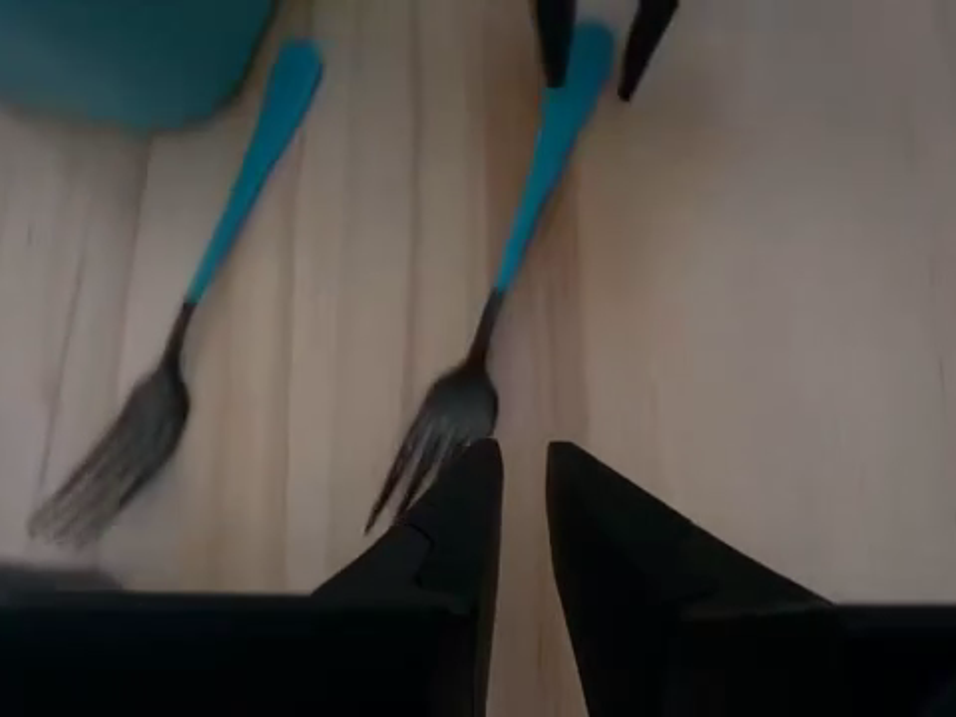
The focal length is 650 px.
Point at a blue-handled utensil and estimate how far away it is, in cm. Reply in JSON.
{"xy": [132, 451], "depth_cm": 19.0}
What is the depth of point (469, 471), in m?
0.091
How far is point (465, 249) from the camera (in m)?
0.196
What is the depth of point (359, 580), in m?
0.061
